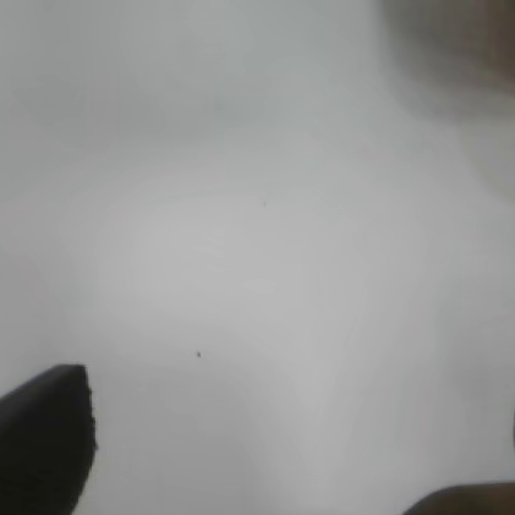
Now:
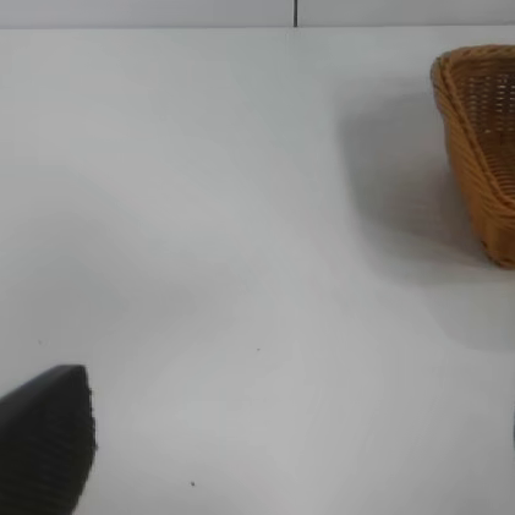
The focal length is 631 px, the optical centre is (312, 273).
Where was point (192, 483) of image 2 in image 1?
[197, 354]
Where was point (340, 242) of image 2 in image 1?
[364, 65]
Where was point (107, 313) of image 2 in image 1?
[91, 154]
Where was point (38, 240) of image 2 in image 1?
[3, 60]
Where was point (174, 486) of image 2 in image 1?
[178, 353]
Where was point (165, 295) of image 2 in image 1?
[158, 132]
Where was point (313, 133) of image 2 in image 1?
out of view
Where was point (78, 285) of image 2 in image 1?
[56, 119]
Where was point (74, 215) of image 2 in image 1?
[42, 28]
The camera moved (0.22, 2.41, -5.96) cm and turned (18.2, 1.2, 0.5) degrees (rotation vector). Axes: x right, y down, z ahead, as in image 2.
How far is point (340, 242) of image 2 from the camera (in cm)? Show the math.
Match in image 1: (364, 65)
Lens distortion: small
With the camera's turn undone = (364, 65) rotated by (-18.2, -1.2, -0.5) degrees = (347, 272)
Disparity in y = 272 - 242 = 30 px
Pixels from centre = 272 - 273 = -1 px
Depth = (focal length * move down - pixels from centre * move ahead) / disparity = (631 * 2.41 - (-1) * (-5.96)) / 30 = (1520.71 - 5.96) / 30 = 1514.75 / 30 = 50.5 cm
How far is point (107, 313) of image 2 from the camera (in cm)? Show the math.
Match in image 1: (91, 154)
Lens distortion: small
With the camera's turn undone = (91, 154) rotated by (-18.2, -1.2, -0.5) degrees = (78, 358)
Disparity in y = 358 - 313 = 45 px
Pixels from centre = 358 - 273 = 85 px
Depth = (focal length * move down - pixels from centre * move ahead) / disparity = (631 * 2.41 - 85 * (-5.96)) / 45 = (1520.71 - (-506.6)) / 45 = 2027.31 / 45 = 45.1 cm
